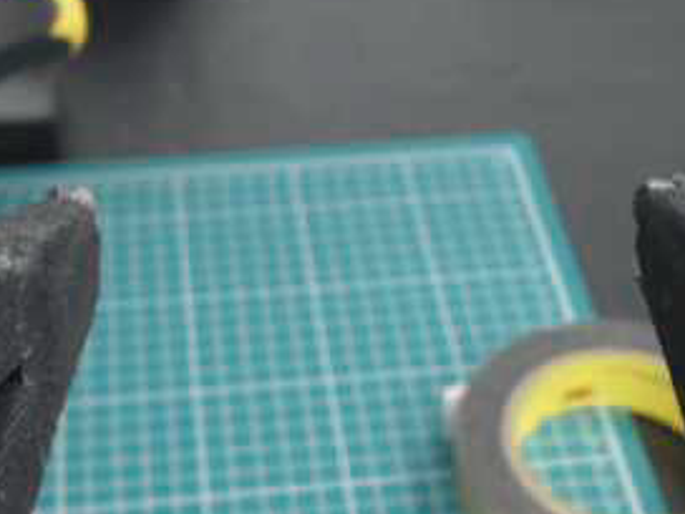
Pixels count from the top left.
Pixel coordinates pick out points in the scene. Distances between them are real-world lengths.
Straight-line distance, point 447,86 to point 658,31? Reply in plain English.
A straight line from point 447,86 to point 658,31 would be 12.0 centimeters long.
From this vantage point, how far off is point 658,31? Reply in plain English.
Point 658,31 lies at roughly 79.4 centimeters from the camera.
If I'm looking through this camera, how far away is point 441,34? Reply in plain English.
Seen from the camera, point 441,34 lies at a depth of 78.5 centimeters.
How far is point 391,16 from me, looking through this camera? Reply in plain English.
The distance from the camera to point 391,16 comes out to 79.5 centimeters.
